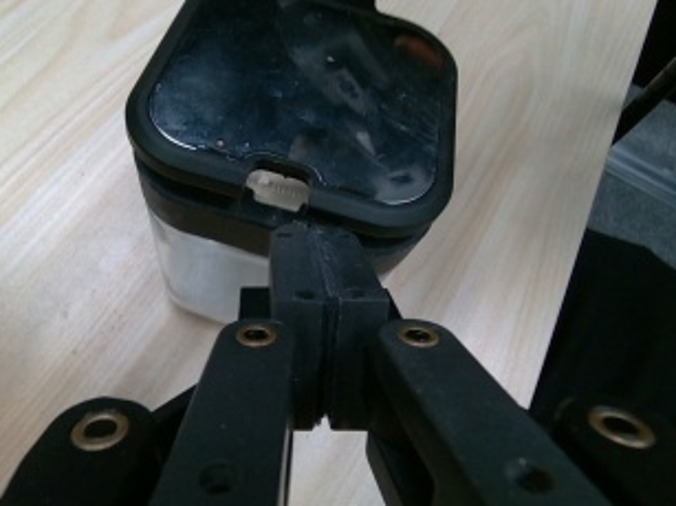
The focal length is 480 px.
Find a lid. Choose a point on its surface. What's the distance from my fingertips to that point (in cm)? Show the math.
Where the fingertips would meet: pixel (319, 272), depth ~ 11.2 cm
Lid: pixel (298, 89), depth ~ 11.7 cm
Forward = object depth - fingertip depth = 11.7 - 11.2 = 0.5 cm
Right of the fingertips ~ -0.5 cm
Down from the fingertips ~ -4.5 cm
Distance = sqrt(forward**2 + right**2 + down**2) = sqrt(0.5**2 + (-0.5)**2 + (-4.5)**2) = 4.6 cm
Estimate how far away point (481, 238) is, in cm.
21.5
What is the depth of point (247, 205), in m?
0.107
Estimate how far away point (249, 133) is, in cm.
10.9
